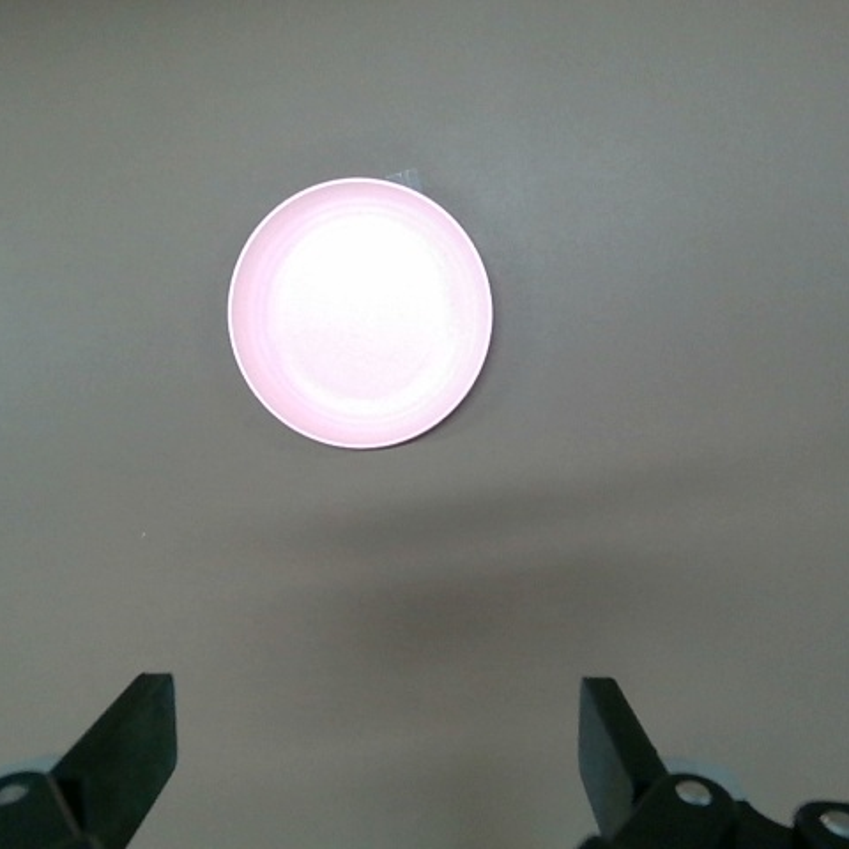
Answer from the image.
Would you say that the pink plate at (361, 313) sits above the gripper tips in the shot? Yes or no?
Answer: Yes
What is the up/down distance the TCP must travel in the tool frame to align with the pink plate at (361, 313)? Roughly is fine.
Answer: 12 centimetres up
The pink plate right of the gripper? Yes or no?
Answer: No
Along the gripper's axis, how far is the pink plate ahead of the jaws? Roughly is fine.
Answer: Approximately 37 centimetres
